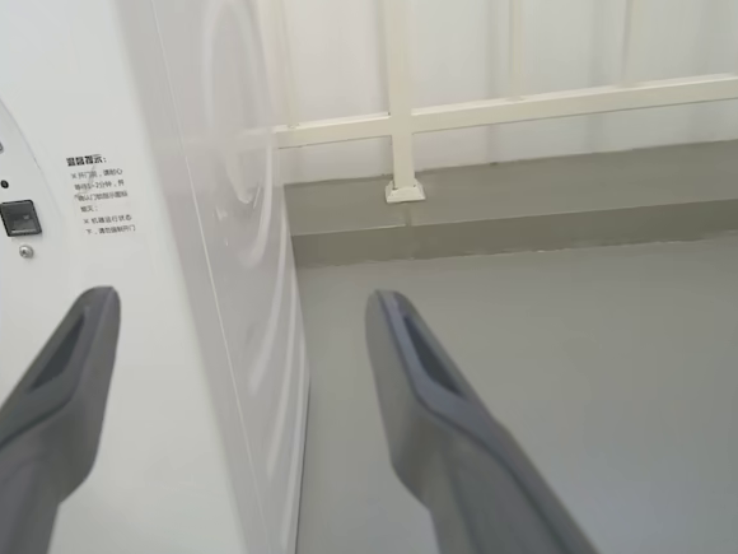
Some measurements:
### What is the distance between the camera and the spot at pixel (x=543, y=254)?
119.5 centimeters or so.

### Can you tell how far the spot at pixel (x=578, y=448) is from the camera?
I'd say 78.7 centimeters.

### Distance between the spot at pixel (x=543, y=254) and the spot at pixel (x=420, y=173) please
Roughly 33.2 centimeters in a straight line.

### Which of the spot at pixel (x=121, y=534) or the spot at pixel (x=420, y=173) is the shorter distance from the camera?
The spot at pixel (x=121, y=534).

